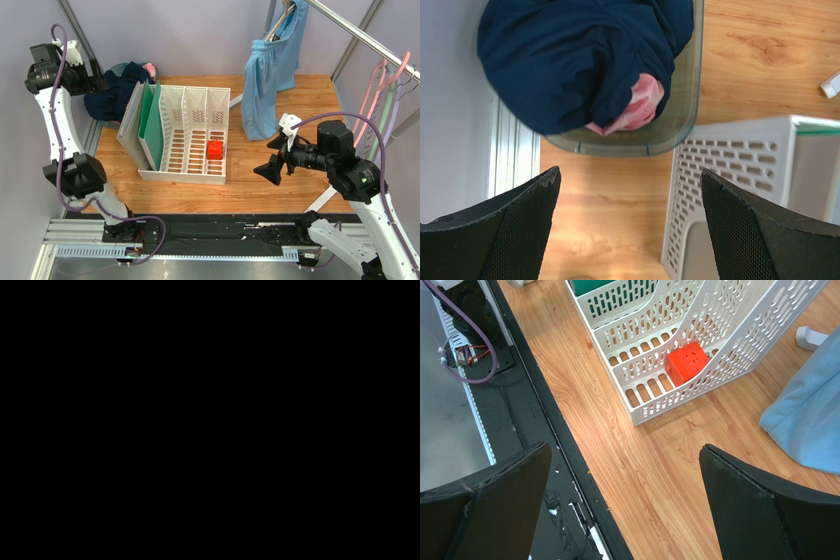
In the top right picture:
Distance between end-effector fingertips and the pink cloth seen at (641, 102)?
Distance is 0.223 meters.
